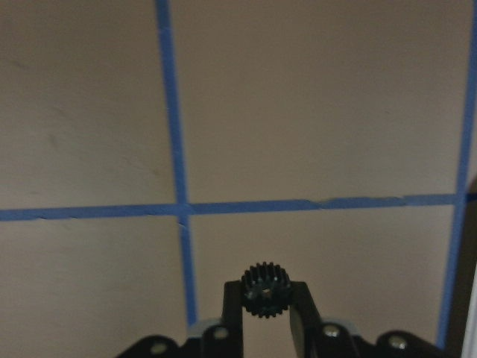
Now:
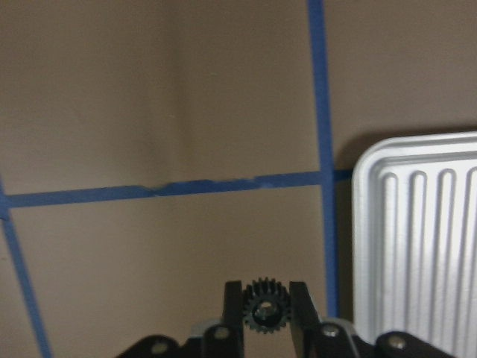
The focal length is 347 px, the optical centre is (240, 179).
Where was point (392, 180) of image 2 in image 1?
out of view
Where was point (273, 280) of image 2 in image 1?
moved
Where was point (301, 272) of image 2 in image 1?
out of view
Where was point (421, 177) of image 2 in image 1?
out of view
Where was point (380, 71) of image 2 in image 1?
out of view
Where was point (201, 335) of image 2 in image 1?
on the gripper
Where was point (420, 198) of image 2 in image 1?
out of view
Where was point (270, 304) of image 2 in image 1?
moved
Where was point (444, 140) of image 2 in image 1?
out of view
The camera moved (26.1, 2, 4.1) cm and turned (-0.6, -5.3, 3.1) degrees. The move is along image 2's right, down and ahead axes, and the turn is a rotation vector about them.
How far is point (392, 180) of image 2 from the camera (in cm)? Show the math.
Match in image 1: out of view, so can't triangulate
Depth by eye ≈ 24.6 cm
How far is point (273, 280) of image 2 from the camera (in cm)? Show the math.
Match in image 1: it moved, so can't triangulate
Depth by eye ≈ 15.0 cm
